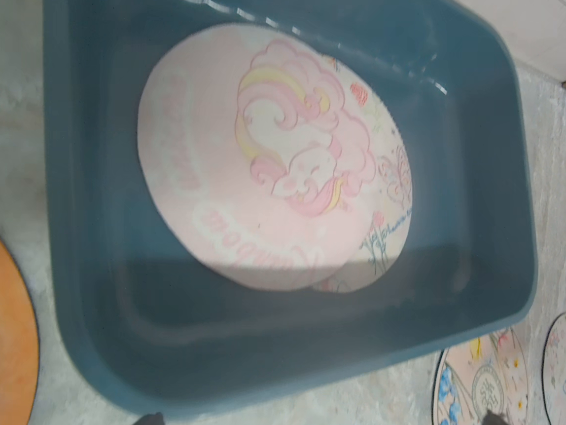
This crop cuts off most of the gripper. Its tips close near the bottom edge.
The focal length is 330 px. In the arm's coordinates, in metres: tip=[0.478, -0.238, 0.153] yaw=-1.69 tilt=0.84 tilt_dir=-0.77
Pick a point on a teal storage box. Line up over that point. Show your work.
Teal storage box: pixel (103, 193)
Spot straight below the gripper: (209, 351)
Error right in the picture ≈ -0.060 m
Error up in the picture ≈ 0.083 m
Picture right, in the arm's axes = (cos(yaw), sin(yaw)) = (cos(-1.69), sin(-1.69)) = (-0.119, -0.993)
Picture up, in the arm's axes = (-sin(yaw), cos(yaw)) = (0.993, -0.119)
Move = error right × picture right + error up × picture up = -0.060 × (-0.119, -0.993) + 0.083 × (0.993, -0.119) = (0.090, 0.050) m
New position = tip + move = (0.478, -0.238) + (0.090, 0.050) = (0.568, -0.188) m
Length of the move = √(0.090² + 0.050²) = 0.103 m
Lined up already (within 0.02 m)? 0.103 ≥ 0.02, so no
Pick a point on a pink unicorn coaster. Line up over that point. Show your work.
Pink unicorn coaster: pixel (267, 157)
Spot straight below the gripper: (209, 351)
Error right in the picture ≈ 0.028 m
Error up in the picture ≈ 0.115 m
Picture right, in the arm's axes = (cos(yaw), sin(yaw)) = (cos(-1.69), sin(-1.69)) = (-0.119, -0.993)
Picture up, in the arm's axes = (-sin(yaw), cos(yaw)) = (0.993, -0.119)
Move = error right × picture right + error up × picture up = 0.028 × (-0.119, -0.993) + 0.115 × (0.993, -0.119) = (0.111, -0.041) m
New position = tip + move = (0.478, -0.238) + (0.111, -0.041) = (0.589, -0.279) m
Length of the move = √(0.111² + (-0.041)²) = 0.118 m
Lined up already (within 0.02 m)? 0.118 ≥ 0.02, so no
